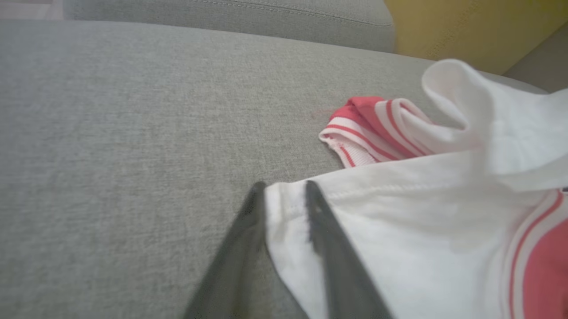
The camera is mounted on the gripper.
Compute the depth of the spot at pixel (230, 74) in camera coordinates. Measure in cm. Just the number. 14.5
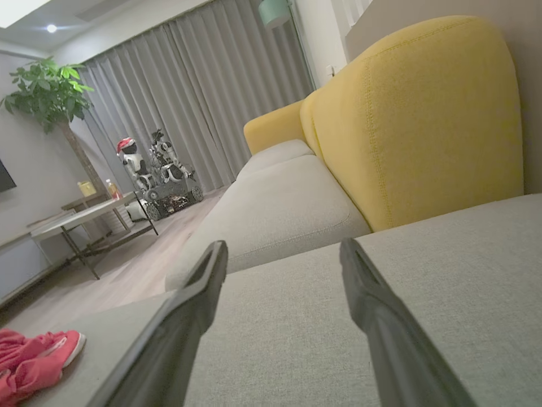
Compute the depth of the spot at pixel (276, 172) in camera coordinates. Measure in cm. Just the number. 134.9
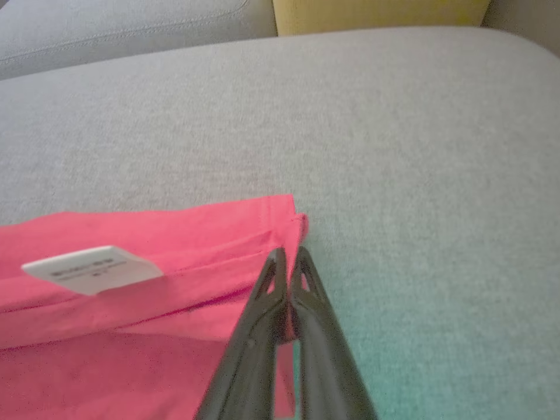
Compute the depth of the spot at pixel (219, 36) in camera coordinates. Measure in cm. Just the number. 47.5
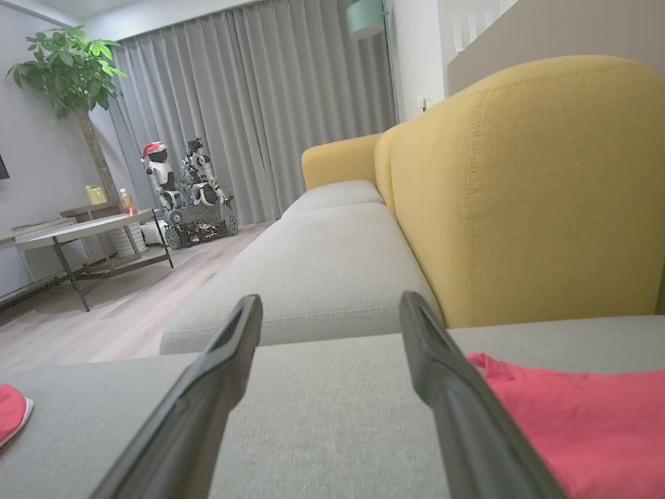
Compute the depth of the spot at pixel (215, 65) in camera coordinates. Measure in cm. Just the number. 351.3
